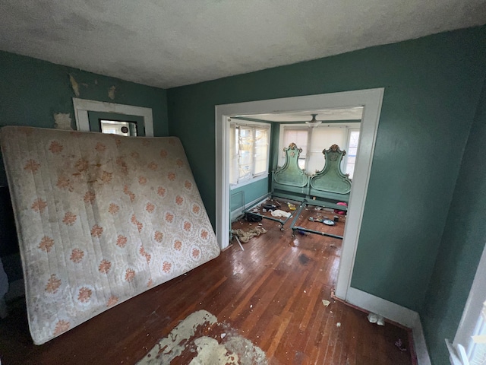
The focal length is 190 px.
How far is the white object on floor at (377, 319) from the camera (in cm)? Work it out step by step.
Endpoints: (367, 316), (385, 321)
Real span ≈ 15.9 cm
Span in pixels = √((385 - 367)² + (321 - 316)²) = 19 px
Depth = focal length · real span / span in pixels = 190 · 15.9 / 19 = 159.0 cm
